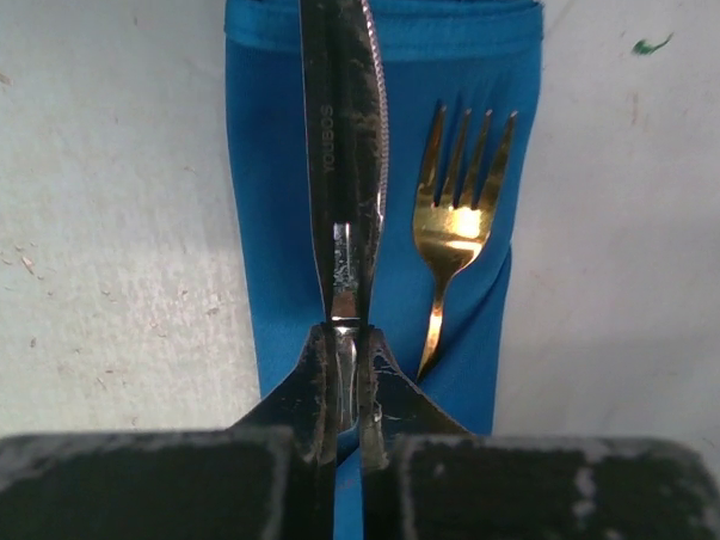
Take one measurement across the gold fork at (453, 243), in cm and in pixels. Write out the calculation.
Real size: about 2.1 cm
Edges: (413, 234), (480, 249)
Size in the image = sqrt((480 - 413)^2 + (249 - 234)^2) = 69 px
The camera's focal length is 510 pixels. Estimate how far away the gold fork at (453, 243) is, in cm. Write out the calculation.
Depth = focal length * real size / size in the image = 510 * 2.1 / 69 = 15.5 cm
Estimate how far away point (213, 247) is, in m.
0.166
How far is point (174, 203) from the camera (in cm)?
15.7
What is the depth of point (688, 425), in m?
0.236
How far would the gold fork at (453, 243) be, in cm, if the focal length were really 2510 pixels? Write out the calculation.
Depth = focal length * real size / size in the image = 2510 * 2.1 / 69 = 76.4 cm
